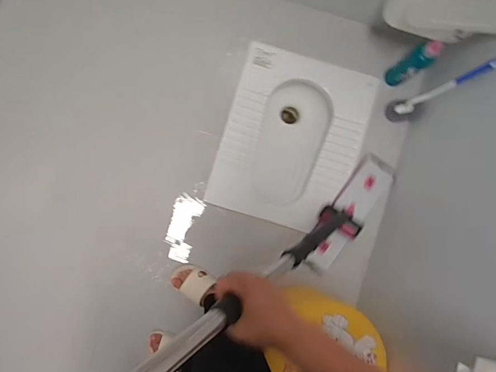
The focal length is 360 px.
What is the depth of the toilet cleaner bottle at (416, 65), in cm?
107.3
